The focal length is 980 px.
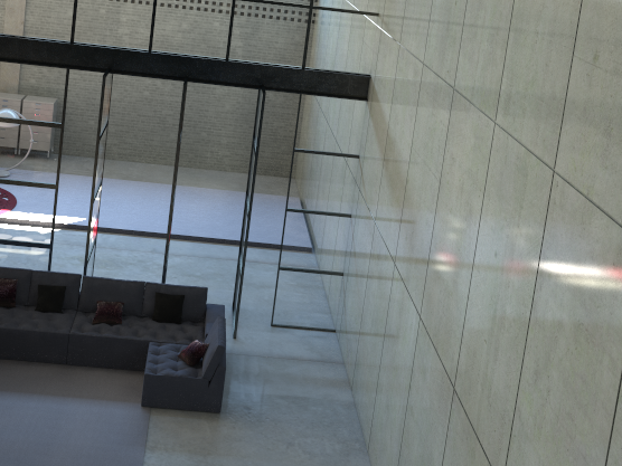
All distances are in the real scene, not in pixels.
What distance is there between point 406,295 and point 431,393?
1.46 metres

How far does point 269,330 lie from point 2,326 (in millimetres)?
3852

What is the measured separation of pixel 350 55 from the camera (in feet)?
44.8

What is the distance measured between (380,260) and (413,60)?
2484mm

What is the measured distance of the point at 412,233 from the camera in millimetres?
10533

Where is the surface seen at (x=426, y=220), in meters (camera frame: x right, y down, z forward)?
(1.14, -0.13, 9.94)

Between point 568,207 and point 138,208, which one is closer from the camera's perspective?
point 568,207

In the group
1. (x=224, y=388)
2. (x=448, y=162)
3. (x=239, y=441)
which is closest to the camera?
(x=448, y=162)

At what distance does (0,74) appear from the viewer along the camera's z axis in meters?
13.3

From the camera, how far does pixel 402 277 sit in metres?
10.9

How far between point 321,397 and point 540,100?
701 cm

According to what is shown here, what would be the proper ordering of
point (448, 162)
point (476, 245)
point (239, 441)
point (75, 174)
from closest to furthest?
point (476, 245) → point (448, 162) → point (239, 441) → point (75, 174)

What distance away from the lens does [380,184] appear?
1240 cm

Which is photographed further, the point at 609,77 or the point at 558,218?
the point at 558,218

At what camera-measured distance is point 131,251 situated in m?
16.8

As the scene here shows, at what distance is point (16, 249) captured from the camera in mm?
14140

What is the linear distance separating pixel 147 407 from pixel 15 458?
5.92 ft

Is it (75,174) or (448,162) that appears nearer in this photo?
(448,162)

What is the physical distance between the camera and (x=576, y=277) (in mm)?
6154

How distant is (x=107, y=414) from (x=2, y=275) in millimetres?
2623

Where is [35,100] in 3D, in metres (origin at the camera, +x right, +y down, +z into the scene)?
(-3.83, -1.82, 13.45)

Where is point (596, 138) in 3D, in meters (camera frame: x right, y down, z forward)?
(1.70, -0.57, 5.92)

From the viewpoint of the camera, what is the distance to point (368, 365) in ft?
40.5
